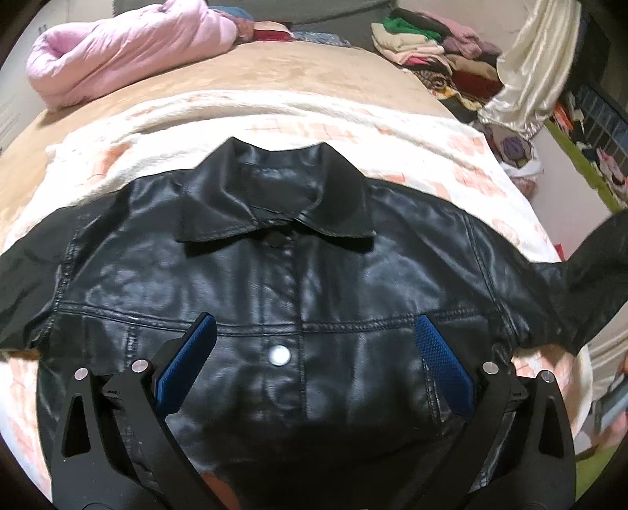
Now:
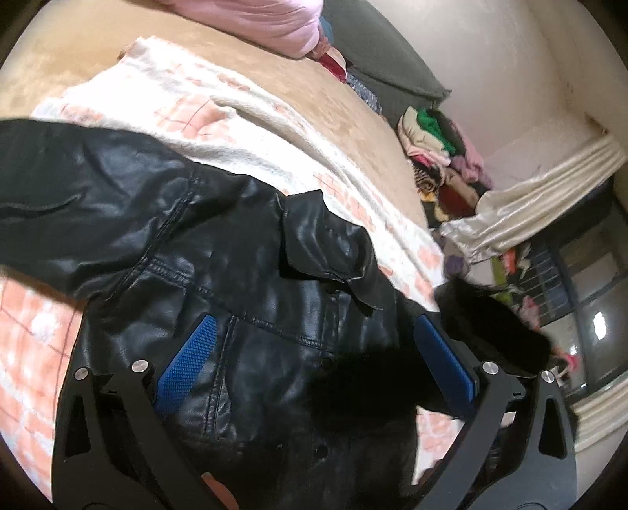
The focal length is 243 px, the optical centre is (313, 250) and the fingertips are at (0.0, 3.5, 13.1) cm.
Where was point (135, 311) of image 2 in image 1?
[60, 348]
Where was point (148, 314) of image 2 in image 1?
[68, 348]
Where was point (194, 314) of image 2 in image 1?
[96, 337]
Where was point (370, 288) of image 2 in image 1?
[351, 210]
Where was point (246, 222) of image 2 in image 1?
[141, 221]
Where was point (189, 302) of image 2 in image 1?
[91, 327]
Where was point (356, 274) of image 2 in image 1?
[313, 202]
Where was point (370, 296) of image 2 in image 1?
[354, 222]
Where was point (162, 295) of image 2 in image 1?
[74, 329]
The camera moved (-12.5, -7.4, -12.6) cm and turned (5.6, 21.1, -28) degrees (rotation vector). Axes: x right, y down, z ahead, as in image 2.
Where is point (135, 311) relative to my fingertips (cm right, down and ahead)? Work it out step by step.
Match in image 1: (60, 348)
Lens distortion: too large to triangulate
Estimated depth ≈ 13.8 cm
Right of the camera ≈ -13.1 cm
Down from the camera ≈ 4.5 cm
From the fingertips = (right, down, depth) − fingertips = (-13.1, 4.5, 13.8) − (0.0, 3.5, 13.1) = (-13.1, 1.0, 0.7) cm
Between the fingers? no
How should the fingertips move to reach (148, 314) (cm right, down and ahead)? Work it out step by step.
Match in image 1: (68, 348)
Lens distortion: too large to triangulate
Estimated depth ≈ 14.6 cm
Right of the camera ≈ -12.3 cm
Down from the camera ≈ 4.9 cm
From the fingertips = (right, down, depth) − fingertips = (-12.3, 4.9, 14.6) − (0.0, 3.5, 13.1) = (-12.3, 1.4, 1.5) cm
Between the fingers? no
